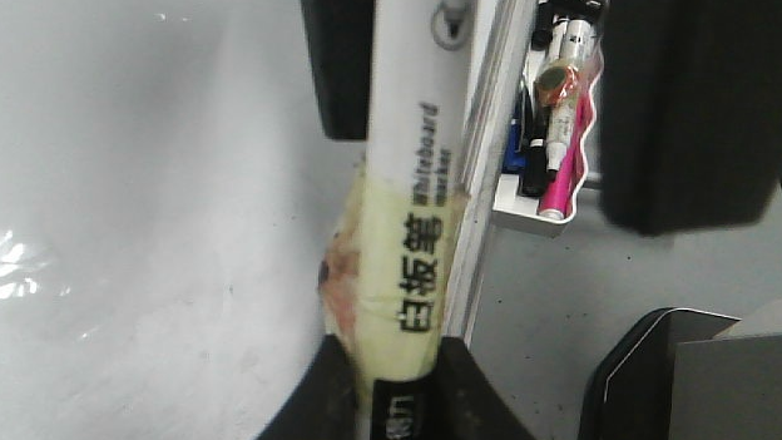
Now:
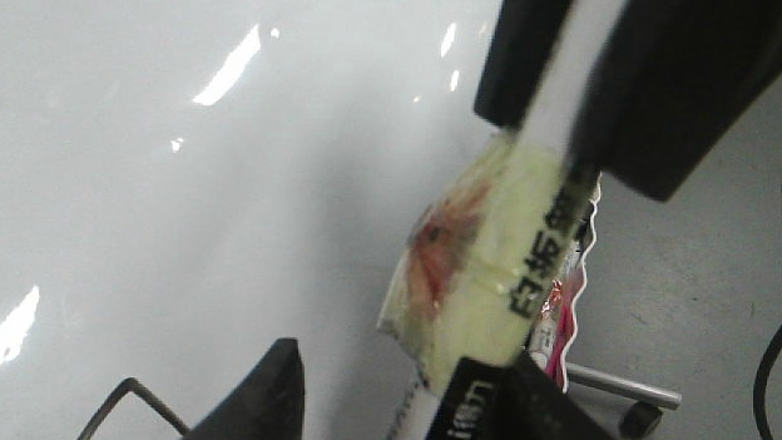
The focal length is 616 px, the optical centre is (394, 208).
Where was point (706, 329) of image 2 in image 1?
hidden
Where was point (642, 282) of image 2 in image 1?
hidden
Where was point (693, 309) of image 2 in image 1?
hidden
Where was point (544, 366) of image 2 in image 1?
[563, 158]
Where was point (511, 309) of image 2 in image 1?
moved
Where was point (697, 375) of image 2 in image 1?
hidden
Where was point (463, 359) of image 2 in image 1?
moved
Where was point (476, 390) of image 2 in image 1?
moved
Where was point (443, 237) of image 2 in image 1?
moved
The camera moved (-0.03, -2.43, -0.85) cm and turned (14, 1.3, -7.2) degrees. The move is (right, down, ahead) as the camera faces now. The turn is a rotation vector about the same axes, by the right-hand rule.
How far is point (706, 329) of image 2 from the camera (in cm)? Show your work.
Match in image 1: hidden, so can't triangulate
Depth ≈ 127.4 cm
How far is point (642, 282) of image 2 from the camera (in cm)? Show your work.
Match in image 1: hidden, so can't triangulate
Depth ≈ 133.9 cm
